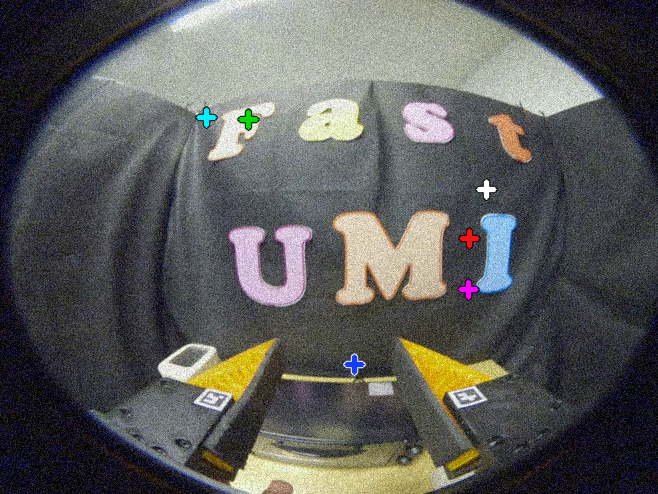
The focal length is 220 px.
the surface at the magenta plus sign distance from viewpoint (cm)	63.4
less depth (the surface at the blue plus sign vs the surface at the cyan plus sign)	surface at the blue plus sign
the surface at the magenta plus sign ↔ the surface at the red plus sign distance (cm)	19.2
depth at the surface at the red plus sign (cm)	63.0
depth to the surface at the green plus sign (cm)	77.3
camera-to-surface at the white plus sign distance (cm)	61.5
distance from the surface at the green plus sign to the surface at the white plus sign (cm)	99.1
